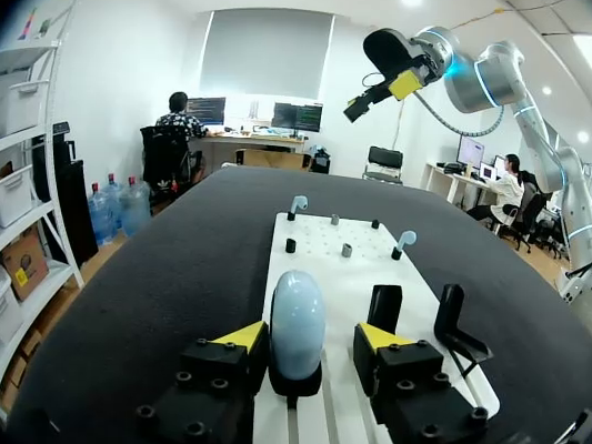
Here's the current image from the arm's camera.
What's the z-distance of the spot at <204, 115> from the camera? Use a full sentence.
The image puts the spot at <204, 115> at a depth of 2.38m.
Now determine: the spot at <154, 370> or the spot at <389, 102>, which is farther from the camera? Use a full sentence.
Comparing the spot at <389, 102> and the spot at <154, 370>, the more distant object is the spot at <389, 102>.
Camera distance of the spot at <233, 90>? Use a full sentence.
In camera coordinates, the spot at <233, 90> has a depth of 2.47m.
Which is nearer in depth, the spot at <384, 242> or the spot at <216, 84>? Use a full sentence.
When the spot at <384, 242> and the spot at <216, 84> are compared by distance to the camera, the closer is the spot at <384, 242>.
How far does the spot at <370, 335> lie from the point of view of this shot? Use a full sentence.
The camera is separated from the spot at <370, 335> by 0.09m.
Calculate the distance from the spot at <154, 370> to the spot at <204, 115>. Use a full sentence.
The distance of the spot at <154, 370> from the spot at <204, 115> is about 2.80m.
